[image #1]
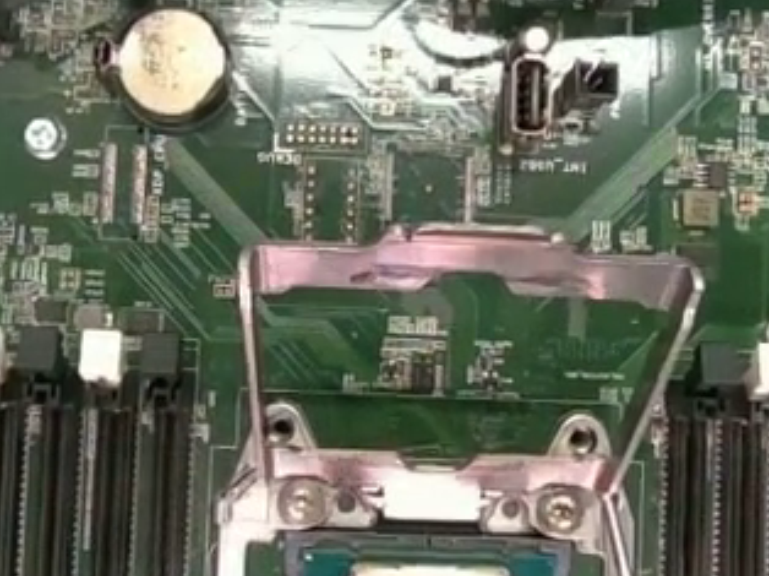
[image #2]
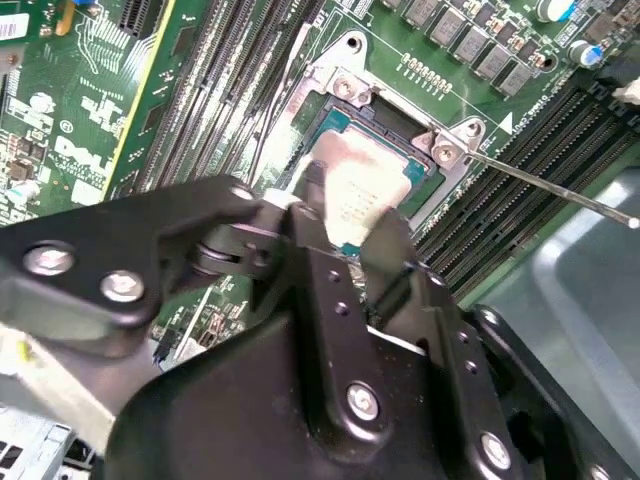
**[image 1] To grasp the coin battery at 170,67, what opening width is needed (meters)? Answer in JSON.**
{"answer_m": 0.021}

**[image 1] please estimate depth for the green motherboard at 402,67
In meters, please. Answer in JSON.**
{"answer_m": 0.184}

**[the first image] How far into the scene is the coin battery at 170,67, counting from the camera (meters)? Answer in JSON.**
{"answer_m": 0.177}

